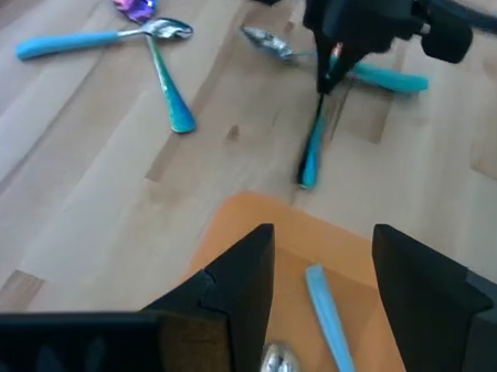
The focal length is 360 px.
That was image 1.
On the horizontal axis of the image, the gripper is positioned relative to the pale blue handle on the right.
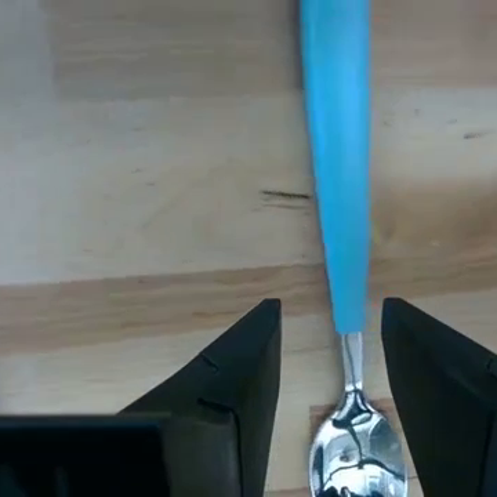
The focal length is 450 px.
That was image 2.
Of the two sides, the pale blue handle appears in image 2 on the right.
